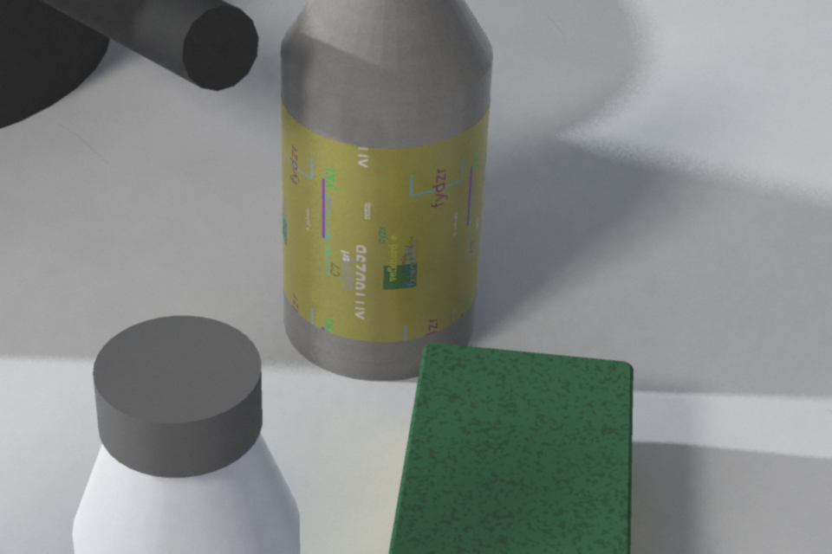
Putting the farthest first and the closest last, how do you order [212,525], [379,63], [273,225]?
1. [273,225]
2. [379,63]
3. [212,525]

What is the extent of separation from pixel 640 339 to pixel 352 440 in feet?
0.33

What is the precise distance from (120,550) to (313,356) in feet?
0.65

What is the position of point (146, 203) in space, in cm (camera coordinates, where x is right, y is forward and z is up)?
(-9.0, 57.8, 2.4)

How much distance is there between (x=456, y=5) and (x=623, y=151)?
0.17 meters

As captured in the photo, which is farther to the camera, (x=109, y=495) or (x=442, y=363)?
(x=442, y=363)

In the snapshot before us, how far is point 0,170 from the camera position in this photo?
1.940 ft

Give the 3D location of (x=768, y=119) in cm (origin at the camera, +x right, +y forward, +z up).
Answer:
(12.9, 63.6, 5.8)

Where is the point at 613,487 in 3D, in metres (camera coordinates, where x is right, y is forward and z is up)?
(0.049, 0.430, -0.052)

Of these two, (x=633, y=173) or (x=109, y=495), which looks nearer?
(x=109, y=495)

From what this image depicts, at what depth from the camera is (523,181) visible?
0.60 m

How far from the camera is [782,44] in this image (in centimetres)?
68.0

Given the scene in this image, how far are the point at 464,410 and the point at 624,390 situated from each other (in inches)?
1.72

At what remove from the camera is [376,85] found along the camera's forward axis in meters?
0.45

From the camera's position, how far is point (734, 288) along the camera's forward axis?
1.813 ft

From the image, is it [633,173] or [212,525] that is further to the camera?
[633,173]

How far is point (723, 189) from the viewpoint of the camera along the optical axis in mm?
598

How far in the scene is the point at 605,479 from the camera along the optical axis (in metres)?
0.43

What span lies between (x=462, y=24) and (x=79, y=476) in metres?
0.16

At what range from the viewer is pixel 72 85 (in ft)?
2.07

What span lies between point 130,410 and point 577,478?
0.16 meters

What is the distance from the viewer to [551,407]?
0.45 metres

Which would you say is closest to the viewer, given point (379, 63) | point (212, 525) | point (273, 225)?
point (212, 525)
